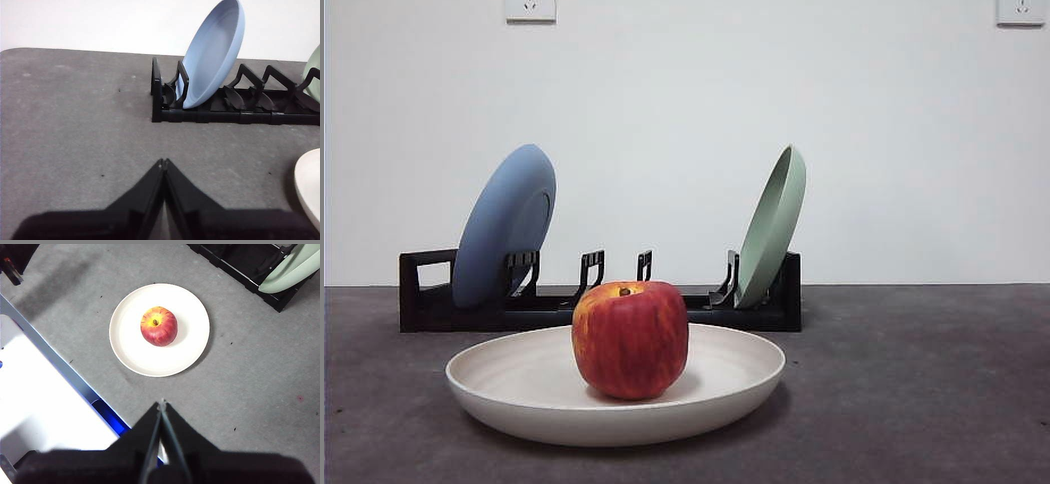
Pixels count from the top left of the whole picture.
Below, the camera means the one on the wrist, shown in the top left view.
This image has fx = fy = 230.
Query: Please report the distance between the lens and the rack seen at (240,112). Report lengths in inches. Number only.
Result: 16.0
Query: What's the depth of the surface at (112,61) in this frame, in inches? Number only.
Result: 25.2
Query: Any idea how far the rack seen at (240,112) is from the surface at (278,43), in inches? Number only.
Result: 19.3
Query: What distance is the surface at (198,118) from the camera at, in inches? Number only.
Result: 15.7
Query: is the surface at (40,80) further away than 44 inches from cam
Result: No
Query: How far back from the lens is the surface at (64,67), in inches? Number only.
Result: 22.4
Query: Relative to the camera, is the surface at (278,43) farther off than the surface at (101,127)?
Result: Yes
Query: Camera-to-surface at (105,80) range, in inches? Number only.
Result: 20.7
